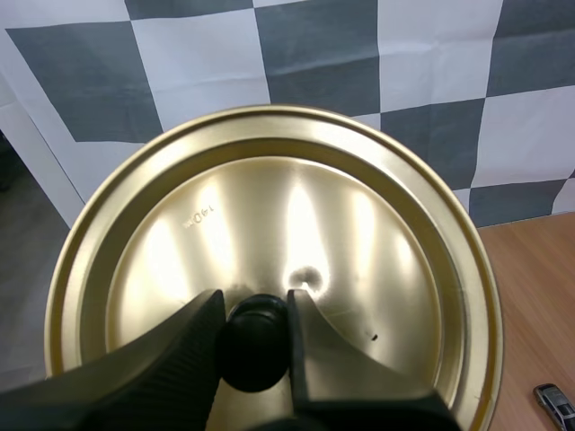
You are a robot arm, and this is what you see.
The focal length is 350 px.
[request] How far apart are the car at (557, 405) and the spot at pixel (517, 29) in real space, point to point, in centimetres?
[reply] 46.1 cm
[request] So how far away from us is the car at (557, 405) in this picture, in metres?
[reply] 0.378 m
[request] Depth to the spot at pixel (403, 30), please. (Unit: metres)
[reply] 0.456 m
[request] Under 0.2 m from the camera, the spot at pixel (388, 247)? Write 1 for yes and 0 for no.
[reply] 1
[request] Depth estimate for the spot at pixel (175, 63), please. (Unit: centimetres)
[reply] 45.7 cm
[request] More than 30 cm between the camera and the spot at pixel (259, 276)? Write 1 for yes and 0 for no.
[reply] 0
